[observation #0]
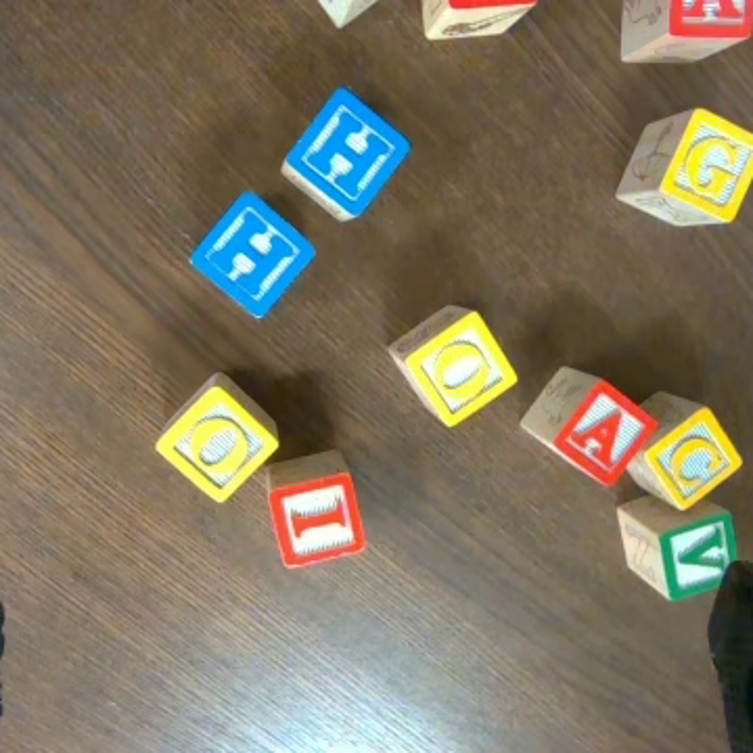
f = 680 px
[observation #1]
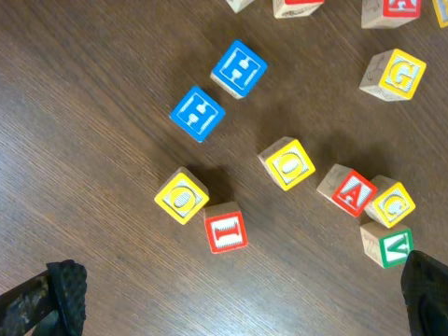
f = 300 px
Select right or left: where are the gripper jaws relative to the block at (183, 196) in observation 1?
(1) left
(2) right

(2) right

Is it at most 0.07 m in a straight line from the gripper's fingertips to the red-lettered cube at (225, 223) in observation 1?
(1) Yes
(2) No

(2) No

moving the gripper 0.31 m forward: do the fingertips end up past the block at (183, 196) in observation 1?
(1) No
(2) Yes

(2) Yes

